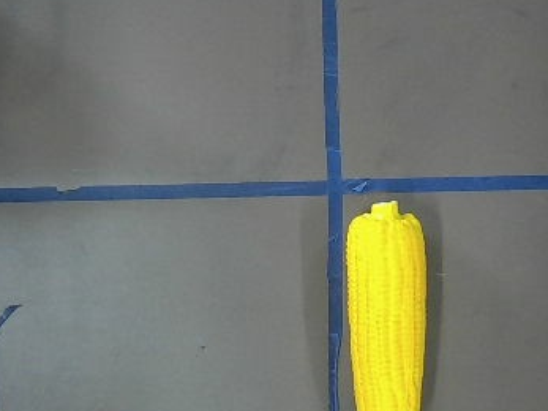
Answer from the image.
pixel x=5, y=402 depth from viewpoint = 0.51 m
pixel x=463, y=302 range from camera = 0.50 m
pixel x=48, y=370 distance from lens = 0.51 m
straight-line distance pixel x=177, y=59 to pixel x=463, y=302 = 0.26 m
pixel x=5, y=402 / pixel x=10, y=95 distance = 0.21 m
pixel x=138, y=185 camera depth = 0.50 m
